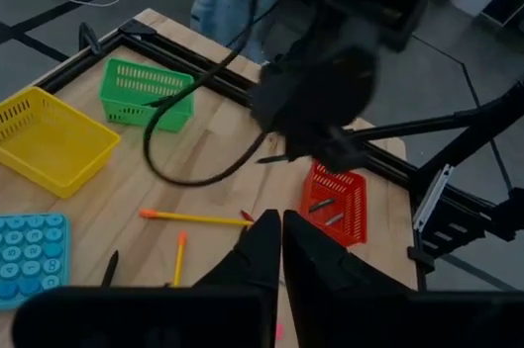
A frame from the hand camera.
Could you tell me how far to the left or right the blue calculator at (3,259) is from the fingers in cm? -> Left 28.8 centimeters.
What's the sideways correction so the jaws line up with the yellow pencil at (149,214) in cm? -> Left 16.6 centimeters.
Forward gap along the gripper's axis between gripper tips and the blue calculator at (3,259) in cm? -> 19.8 centimeters.
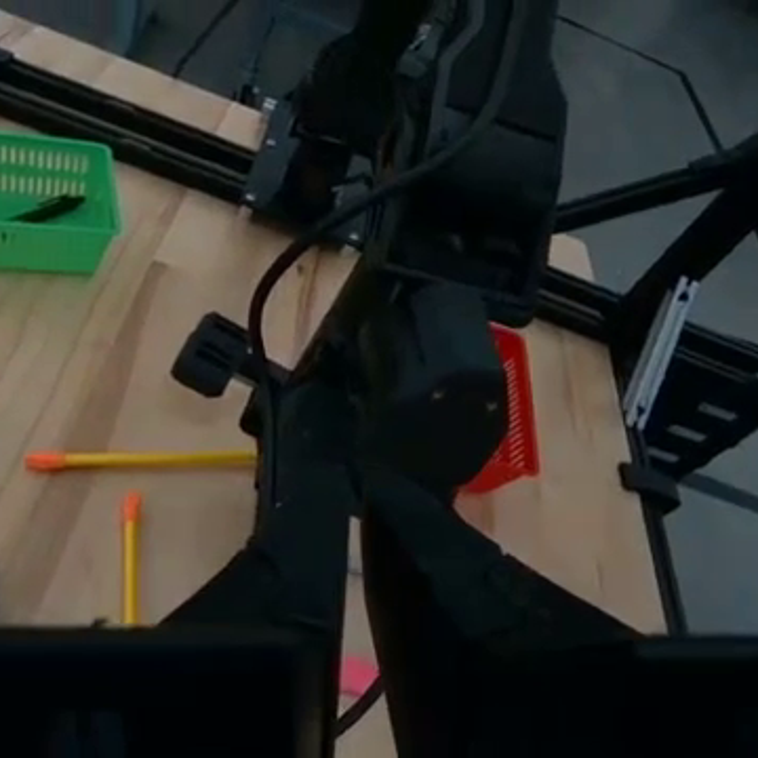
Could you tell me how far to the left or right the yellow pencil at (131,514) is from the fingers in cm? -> Left 11.9 centimeters.
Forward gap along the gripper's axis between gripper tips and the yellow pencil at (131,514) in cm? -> 28.4 centimeters.
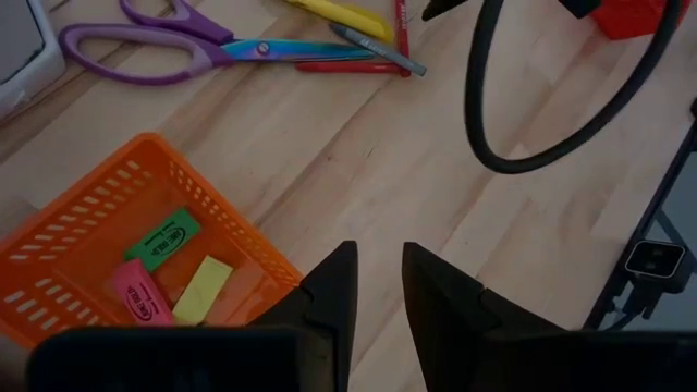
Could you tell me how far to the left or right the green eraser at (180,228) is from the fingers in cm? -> Left 12.4 centimeters.
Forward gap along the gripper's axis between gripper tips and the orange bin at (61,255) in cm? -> 9.0 centimeters.
